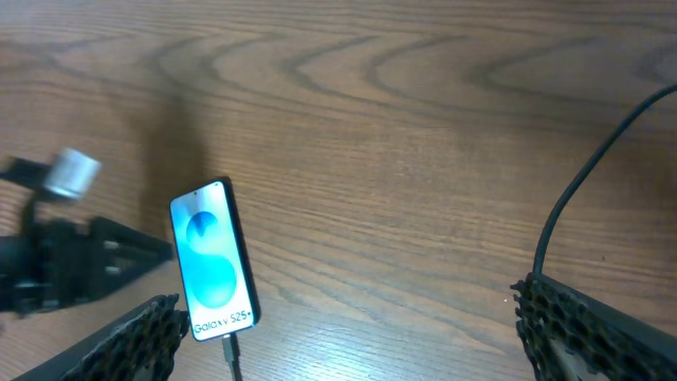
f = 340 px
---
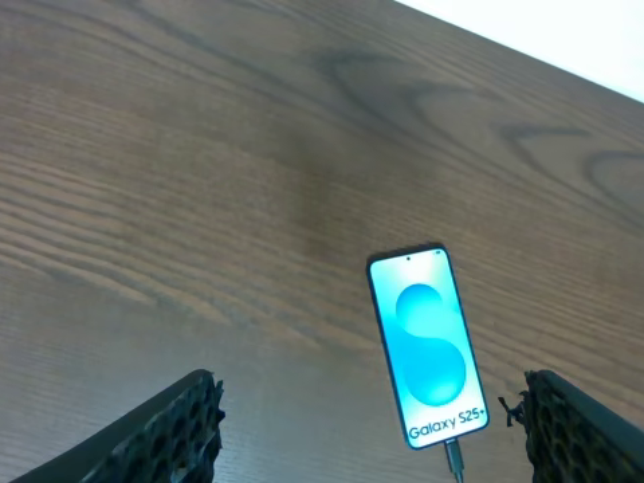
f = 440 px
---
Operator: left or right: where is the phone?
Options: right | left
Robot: right
